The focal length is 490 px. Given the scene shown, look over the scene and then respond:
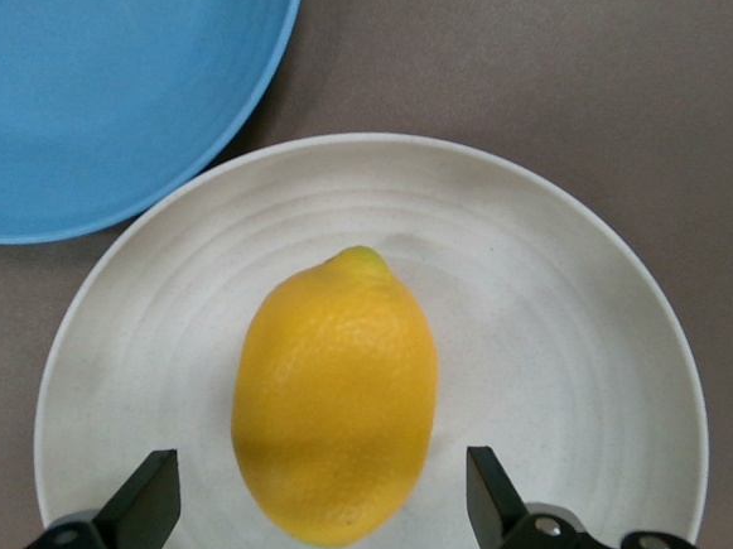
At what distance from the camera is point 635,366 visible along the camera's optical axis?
0.165 meters

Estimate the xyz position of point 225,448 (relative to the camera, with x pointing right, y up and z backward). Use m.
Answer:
(-0.054, -0.067, -0.184)

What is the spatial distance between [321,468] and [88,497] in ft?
0.302

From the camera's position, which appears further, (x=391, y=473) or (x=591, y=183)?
(x=591, y=183)

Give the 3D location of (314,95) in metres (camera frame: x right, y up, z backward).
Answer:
(-0.019, 0.064, -0.175)

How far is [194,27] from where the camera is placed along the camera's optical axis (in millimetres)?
166

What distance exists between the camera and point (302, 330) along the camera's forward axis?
0.128 meters

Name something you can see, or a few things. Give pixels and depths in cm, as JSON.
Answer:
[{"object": "lemon", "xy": [334, 396], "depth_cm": 12.9}, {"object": "beige plate", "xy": [579, 352], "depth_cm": 17.1}]

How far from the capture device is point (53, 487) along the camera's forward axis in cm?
15.4

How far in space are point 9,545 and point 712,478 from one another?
11.32 inches

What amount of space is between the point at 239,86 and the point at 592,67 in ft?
0.407

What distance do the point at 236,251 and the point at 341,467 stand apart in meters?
0.079

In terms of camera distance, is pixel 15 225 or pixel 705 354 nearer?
pixel 15 225

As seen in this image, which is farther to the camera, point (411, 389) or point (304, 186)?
point (304, 186)

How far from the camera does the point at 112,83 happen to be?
0.555 ft

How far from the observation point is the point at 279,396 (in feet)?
0.427

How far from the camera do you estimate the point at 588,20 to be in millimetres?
174

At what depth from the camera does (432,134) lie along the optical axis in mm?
177
